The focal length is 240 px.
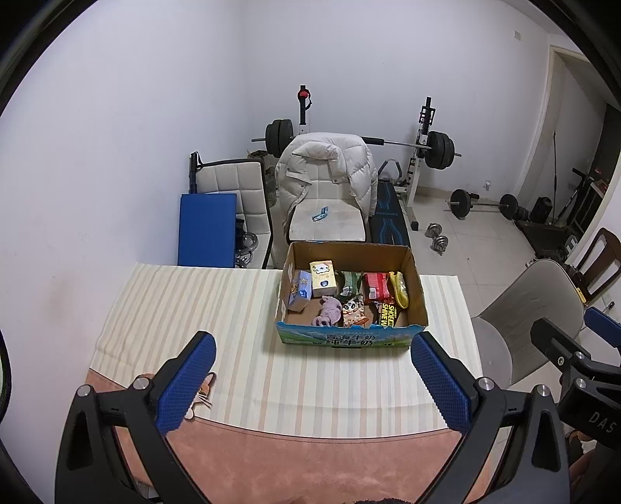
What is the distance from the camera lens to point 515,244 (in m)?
1.788

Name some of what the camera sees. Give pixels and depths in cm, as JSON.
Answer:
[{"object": "pink cloth", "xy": [310, 457], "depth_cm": 38.2}, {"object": "purple plush toy", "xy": [328, 310], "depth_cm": 58.5}, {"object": "open cardboard box", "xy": [415, 279], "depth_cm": 57.6}, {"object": "blue mat", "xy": [205, 229], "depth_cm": 110.6}, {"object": "striped table", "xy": [193, 310], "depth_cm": 64.0}, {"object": "weight bench", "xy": [427, 140], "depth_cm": 158.0}]

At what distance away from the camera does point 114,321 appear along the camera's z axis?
0.589 m

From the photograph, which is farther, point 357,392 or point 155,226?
point 155,226

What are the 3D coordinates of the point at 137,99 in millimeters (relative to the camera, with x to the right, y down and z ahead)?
(-664, -616, 573)

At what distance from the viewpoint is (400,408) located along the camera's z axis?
0.448 meters

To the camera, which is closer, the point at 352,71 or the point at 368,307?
the point at 368,307

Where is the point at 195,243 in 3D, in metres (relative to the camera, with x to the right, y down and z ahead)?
(-0.578, -0.083, 1.095)

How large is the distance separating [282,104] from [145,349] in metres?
2.020

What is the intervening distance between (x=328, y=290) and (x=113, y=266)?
0.759 meters

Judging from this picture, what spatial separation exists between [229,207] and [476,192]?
250.4 centimetres

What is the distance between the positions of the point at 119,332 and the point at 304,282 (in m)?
0.637

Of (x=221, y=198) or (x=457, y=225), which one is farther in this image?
(x=457, y=225)

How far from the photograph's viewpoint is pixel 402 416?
0.433 metres

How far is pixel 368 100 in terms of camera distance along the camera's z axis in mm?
1657

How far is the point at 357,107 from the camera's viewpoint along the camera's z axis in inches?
67.58

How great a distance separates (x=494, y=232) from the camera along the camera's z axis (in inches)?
75.01

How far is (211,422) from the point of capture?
428 mm
